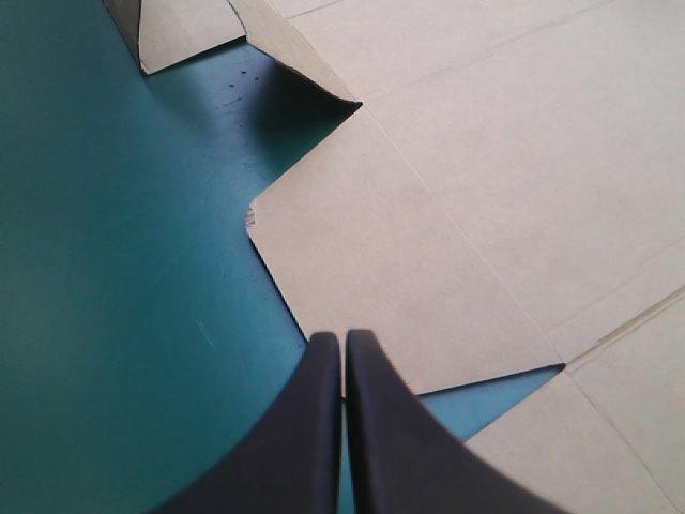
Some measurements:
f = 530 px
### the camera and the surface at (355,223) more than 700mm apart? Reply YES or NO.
NO

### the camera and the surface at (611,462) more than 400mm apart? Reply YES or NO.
NO

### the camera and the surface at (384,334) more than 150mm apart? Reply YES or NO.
YES

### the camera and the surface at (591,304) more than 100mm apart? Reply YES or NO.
YES

